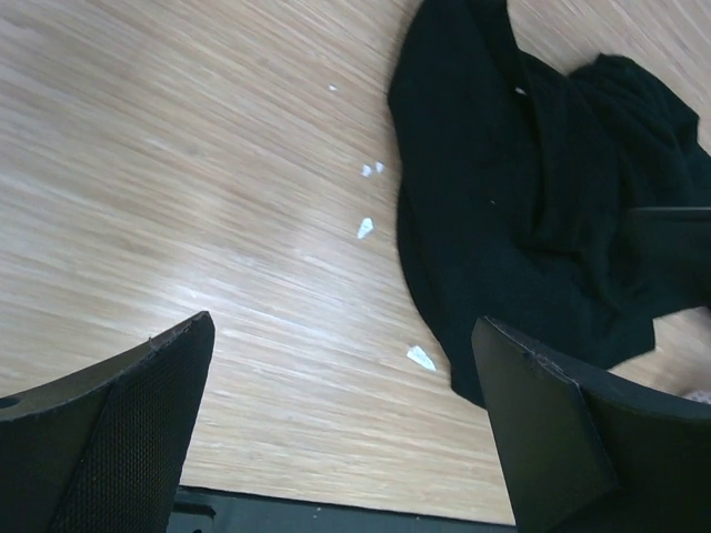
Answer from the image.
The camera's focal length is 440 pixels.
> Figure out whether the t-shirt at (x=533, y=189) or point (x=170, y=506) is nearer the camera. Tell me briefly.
Point (x=170, y=506).
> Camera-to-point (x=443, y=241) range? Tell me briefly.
Roughly 33.6 centimetres.
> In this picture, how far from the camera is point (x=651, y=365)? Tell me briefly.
Approximately 49.8 centimetres.
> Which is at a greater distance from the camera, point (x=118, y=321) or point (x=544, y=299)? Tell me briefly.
Point (x=544, y=299), by depth.
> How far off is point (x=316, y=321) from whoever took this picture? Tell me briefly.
Depth: 32.2 centimetres.
